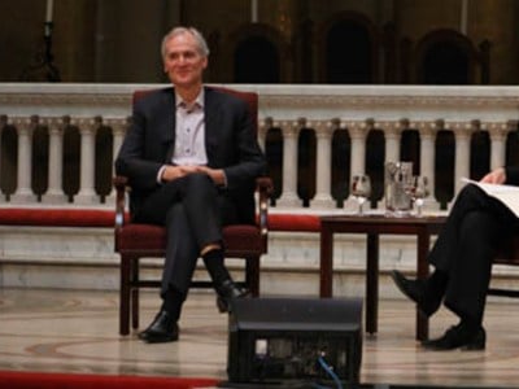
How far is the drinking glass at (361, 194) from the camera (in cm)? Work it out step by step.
Edges: (360, 174), (360, 214)
Actual size ≈ 17.4 cm
Size in the image = 214 − 174 = 40 px
Focal length ≈ 2980 px
Distance from the camera = focal length × actual size / size in the image = 2980 × 17.4 / 40 = 1296.3 cm
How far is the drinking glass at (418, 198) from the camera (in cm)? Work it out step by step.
Edges: (418, 175), (421, 215)
Actual size ≈ 17.1 cm
Size in the image = √((421 − 418)² + (215 − 175)²) = 40 px
Distance from the camera = focal length × actual size / size in the image = 2980 × 17.1 / 40 = 1274.0 cm
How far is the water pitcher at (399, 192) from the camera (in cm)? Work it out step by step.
Edges: (399, 161), (399, 215)
Actual size ≈ 23.2 cm
Size in the image = 215 − 161 = 54 px
Distance from the camera = focal length × actual size / size in the image = 2980 × 23.2 / 54 = 1280.3 cm
